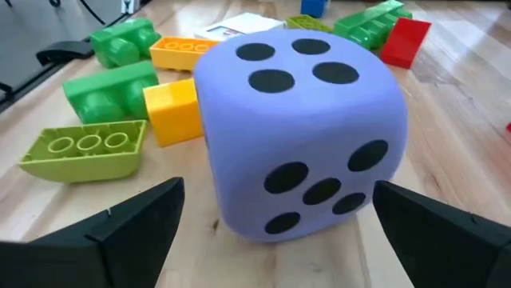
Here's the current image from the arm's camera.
To put a marker next to the yellow brick near column 172, row 108 on the side nearest the purple foam die near column 299, row 127, should it go on the left or right of the yellow brick near column 172, row 108 in the photo?
Answer:
Right
When the purple foam die near column 299, row 127 and the lime brick near column 80, row 148 are slid together sideways, which edge of the purple foam die near column 299, row 127 makes contact, right or left?
Answer:
Left
Pushing the lime brick near column 80, row 148 leftward: does that bring it nearer the image centre?
Answer:
No
Cutting a taut straight cable from the camera to each object, which object, the purple foam die near column 299, row 127 or the lime brick near column 80, row 148, gets the shorter cable?
Answer:
The purple foam die
